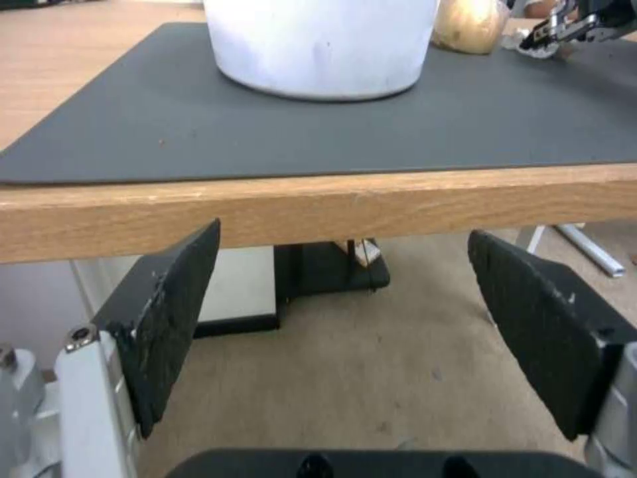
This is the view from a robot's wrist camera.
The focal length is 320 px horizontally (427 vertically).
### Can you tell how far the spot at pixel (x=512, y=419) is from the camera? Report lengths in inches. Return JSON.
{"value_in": 36.8}

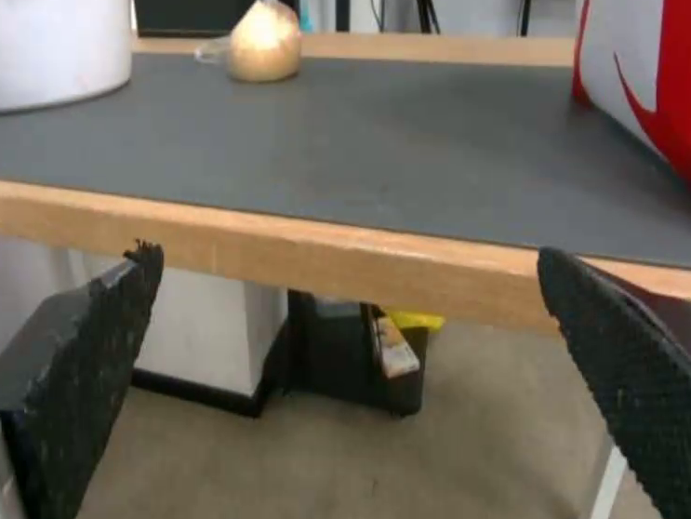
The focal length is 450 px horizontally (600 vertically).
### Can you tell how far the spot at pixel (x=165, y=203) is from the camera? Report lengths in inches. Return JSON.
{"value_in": 11.4}

